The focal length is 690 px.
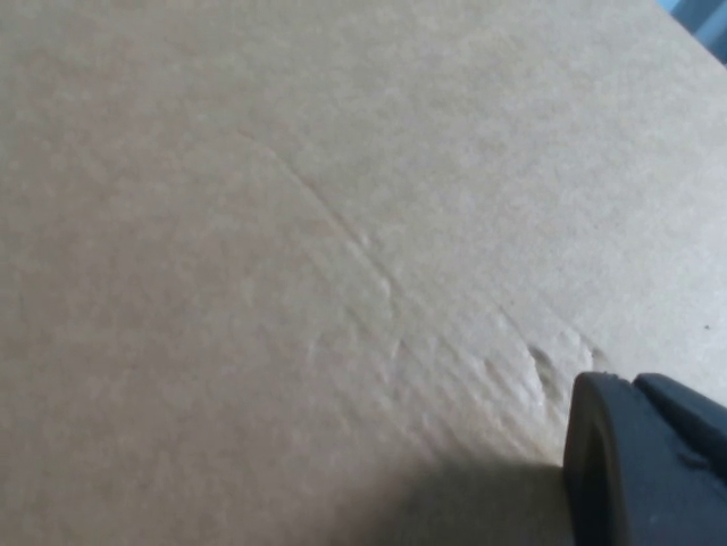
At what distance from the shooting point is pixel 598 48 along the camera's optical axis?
236 millimetres

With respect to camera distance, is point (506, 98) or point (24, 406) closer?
point (24, 406)

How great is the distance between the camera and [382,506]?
0.13 meters

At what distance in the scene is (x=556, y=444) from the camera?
150mm

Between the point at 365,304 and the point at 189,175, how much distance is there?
0.160ft

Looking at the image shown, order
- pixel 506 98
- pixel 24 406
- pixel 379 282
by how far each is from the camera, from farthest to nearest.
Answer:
pixel 506 98 > pixel 379 282 > pixel 24 406

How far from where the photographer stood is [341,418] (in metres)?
0.14

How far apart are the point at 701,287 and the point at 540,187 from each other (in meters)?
0.05

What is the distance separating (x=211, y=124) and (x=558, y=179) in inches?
3.80

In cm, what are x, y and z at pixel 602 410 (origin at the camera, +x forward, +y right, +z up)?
(10.0, 3.5, -1.8)

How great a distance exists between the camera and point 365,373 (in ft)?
0.47

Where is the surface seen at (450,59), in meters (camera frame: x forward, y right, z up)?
(0.206, 0.028, 0.066)

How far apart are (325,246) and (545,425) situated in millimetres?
63

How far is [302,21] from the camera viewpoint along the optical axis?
193 millimetres

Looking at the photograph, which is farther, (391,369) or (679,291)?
(679,291)

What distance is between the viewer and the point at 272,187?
160 millimetres

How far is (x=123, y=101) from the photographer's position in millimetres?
158

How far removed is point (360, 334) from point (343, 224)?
0.03 metres

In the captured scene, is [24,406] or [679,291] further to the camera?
[679,291]

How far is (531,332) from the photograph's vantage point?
0.535ft

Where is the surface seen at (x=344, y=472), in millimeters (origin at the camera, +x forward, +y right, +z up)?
(131, -2, -36)

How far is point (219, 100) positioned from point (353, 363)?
2.90 inches

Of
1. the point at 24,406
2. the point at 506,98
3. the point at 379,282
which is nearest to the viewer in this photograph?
the point at 24,406
